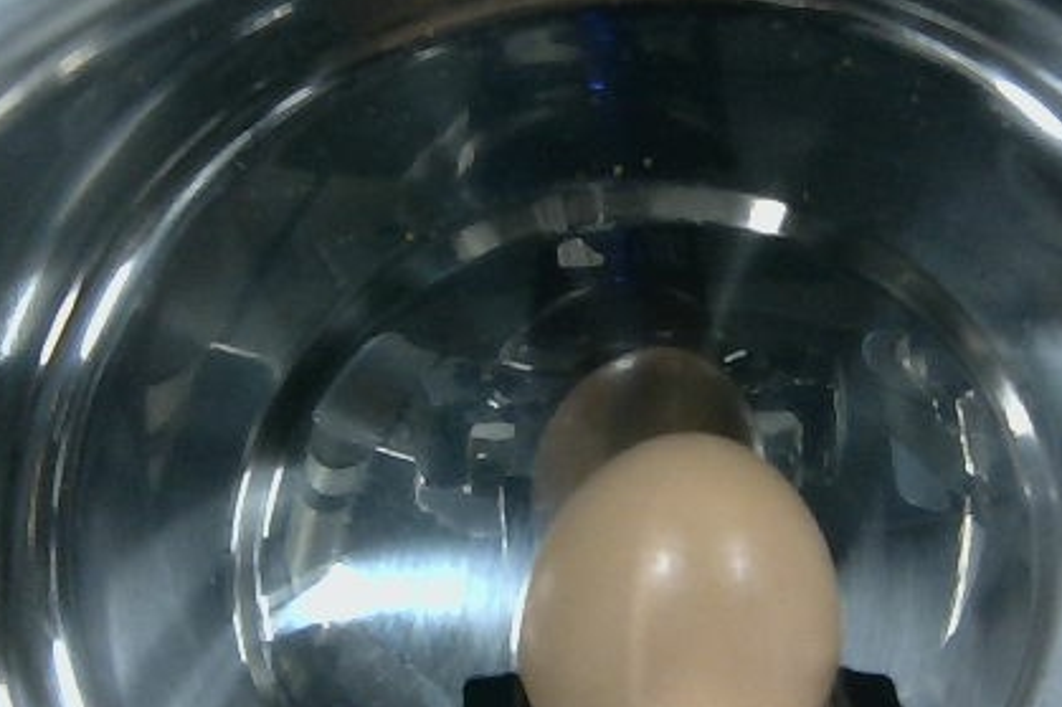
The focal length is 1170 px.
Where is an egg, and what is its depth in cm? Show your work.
Location: (680, 617)
Edge pixels: (518, 652), (837, 652)
Apparent size = 837 - 518 = 319 px
True size ≈ 4.2 cm
Distance from the camera = focal length * true size / apparent size = 1170 * 4.2 / 319 = 15.4 cm
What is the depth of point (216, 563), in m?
0.164
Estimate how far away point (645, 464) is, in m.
0.158
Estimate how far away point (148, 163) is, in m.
0.168
